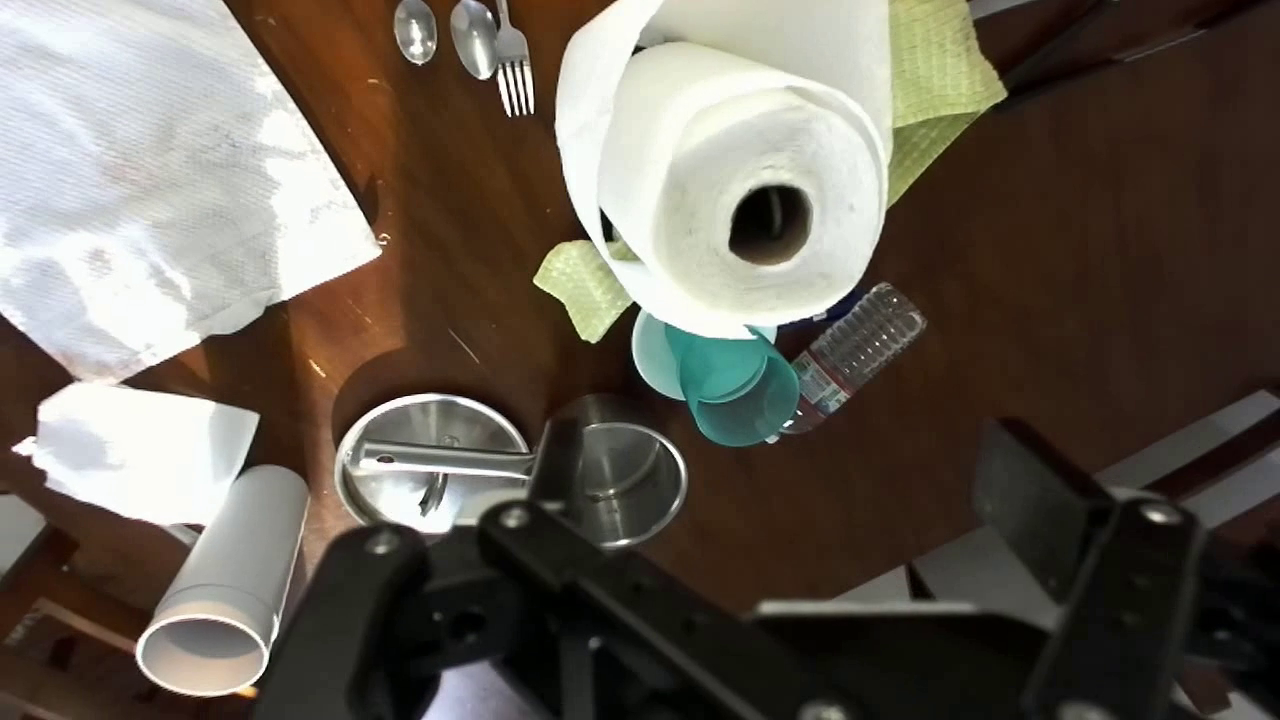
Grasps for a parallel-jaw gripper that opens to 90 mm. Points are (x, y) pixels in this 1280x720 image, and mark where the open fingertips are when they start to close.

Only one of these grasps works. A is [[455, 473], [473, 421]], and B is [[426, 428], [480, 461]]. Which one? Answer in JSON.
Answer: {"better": "A", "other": "finger_hits_object"}

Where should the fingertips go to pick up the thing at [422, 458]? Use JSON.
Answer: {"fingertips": [[463, 476], [465, 418]]}

